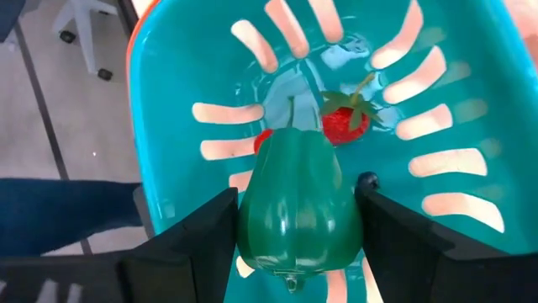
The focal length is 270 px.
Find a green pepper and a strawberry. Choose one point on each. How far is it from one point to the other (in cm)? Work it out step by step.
Green pepper: at (299, 201), depth ≈ 8.6 cm
Strawberry: at (345, 121), depth ≈ 17.3 cm
Difference in the image plane ≈ 5.1 cm
Depth difference = 17.3 − 8.6 = 8.7 cm
Straight-line distance = √(difference in the image plane² + depth difference²) = √(5.1² + 8.7²) = 10.1 cm
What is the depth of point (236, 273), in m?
0.169
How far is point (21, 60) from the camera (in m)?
1.738
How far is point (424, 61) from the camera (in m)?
0.153
